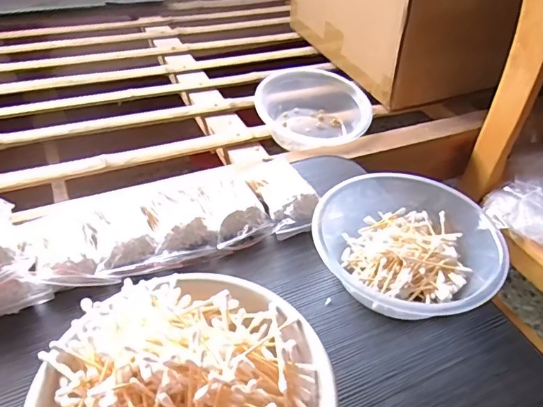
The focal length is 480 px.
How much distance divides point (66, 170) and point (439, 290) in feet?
1.562

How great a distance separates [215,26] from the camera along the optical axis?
1000 millimetres

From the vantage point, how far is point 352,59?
2.717ft

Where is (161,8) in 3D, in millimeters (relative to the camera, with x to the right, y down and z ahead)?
(-245, -435, 1059)

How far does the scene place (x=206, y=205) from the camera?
19.40 inches

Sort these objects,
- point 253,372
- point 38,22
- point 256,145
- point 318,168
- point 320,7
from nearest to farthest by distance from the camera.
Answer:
point 253,372
point 318,168
point 256,145
point 320,7
point 38,22

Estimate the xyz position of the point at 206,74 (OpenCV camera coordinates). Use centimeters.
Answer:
(-11.7, -23.3, 86.2)

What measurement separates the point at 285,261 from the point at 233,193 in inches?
3.60

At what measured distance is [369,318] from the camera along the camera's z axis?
42.2 centimetres

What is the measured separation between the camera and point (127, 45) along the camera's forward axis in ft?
3.128

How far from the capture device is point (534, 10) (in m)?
0.536

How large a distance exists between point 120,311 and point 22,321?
156 mm

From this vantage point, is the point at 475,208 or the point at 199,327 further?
the point at 475,208

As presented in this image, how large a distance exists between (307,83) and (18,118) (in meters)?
0.454

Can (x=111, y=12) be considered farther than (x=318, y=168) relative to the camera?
Yes

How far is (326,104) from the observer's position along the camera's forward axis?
0.733 meters

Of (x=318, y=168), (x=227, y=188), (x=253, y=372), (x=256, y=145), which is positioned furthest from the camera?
(x=256, y=145)

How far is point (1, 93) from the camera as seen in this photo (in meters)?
0.782

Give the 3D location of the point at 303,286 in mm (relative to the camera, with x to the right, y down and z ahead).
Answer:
(31, 80, 458)

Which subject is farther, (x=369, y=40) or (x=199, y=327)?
(x=369, y=40)

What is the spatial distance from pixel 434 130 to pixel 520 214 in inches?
6.49

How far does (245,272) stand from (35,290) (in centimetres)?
18.9

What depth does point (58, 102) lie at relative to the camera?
0.786 metres
